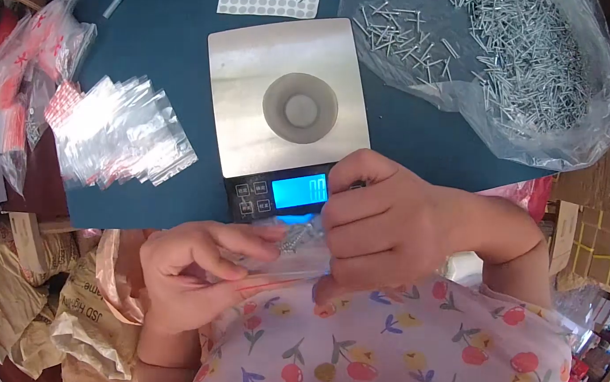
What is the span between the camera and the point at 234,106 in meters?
0.264

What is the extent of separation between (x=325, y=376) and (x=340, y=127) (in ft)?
0.803

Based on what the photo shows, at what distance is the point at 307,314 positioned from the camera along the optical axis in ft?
0.850

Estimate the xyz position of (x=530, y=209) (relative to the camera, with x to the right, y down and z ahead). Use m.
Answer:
(0.564, 0.063, 0.510)

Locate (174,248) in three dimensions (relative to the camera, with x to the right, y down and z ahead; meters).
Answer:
(-0.078, 0.036, 0.149)

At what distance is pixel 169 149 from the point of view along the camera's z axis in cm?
29.6

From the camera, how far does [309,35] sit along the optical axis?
25.7 cm

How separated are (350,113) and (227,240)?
184 mm

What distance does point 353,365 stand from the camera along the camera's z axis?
8.06 inches

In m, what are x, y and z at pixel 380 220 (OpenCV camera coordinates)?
(0.039, 0.015, 0.136)

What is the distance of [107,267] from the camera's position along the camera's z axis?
36.9 cm

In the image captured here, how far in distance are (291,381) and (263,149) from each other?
227 millimetres

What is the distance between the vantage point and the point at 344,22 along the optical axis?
0.257 metres

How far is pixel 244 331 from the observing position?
0.803 ft

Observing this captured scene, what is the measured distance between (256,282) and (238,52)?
0.224 metres

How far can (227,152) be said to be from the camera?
272mm
